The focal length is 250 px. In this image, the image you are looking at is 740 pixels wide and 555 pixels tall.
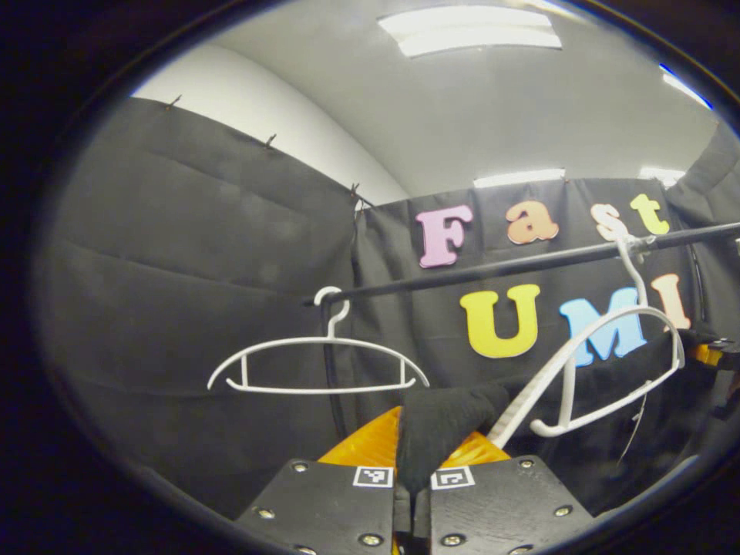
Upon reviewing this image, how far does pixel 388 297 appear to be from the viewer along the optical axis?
3.727ft

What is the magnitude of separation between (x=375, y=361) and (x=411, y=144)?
2468 mm

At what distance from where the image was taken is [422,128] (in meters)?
2.059

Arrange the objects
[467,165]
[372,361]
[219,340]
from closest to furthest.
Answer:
[219,340] → [372,361] → [467,165]

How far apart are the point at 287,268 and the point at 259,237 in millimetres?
180

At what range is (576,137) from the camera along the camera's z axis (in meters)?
1.425

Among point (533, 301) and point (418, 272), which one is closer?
point (533, 301)

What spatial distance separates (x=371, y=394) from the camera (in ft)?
3.155

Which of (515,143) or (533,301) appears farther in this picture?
(515,143)

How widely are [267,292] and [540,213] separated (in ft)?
4.063

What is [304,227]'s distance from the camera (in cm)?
109.1

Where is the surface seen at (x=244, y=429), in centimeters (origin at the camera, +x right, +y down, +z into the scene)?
(-46.5, 57.7, 61.1)

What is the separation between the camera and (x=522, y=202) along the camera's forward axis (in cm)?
99.4

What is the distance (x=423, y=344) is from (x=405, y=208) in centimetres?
83.3

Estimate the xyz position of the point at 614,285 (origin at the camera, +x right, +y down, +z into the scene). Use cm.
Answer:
(93.5, 3.2, 59.9)

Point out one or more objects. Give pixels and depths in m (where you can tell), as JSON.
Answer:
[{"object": "black rail", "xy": [536, 262], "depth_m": 0.232}, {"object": "black knitted garment", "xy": [437, 419]}, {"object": "white plastic hanger", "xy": [597, 371]}]

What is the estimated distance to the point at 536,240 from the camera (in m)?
0.888

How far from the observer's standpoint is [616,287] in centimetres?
59.2
